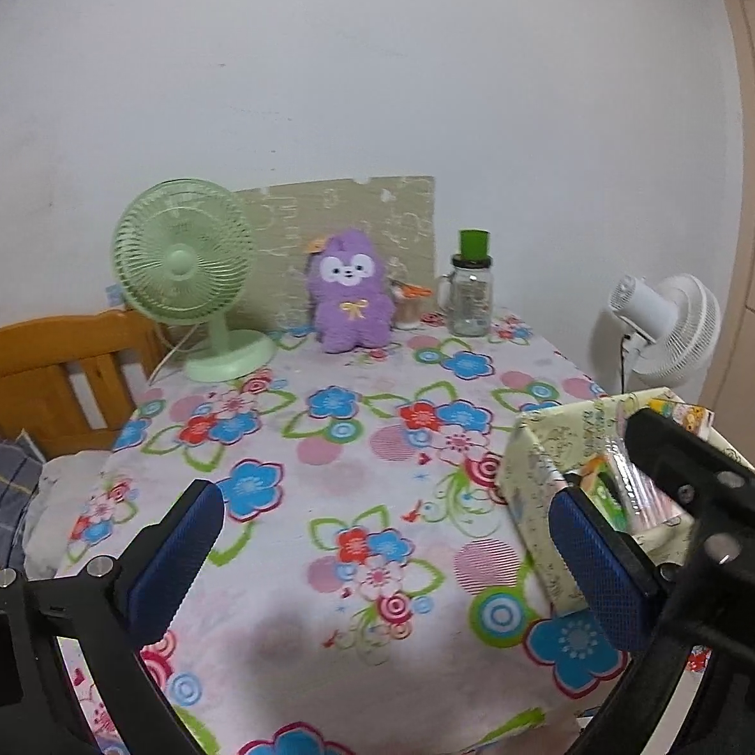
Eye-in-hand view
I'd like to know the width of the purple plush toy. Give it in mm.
Approx. 128 millimetres.
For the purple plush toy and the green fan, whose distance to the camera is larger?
The purple plush toy.
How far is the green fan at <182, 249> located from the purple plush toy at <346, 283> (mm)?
Approx. 279 millimetres.
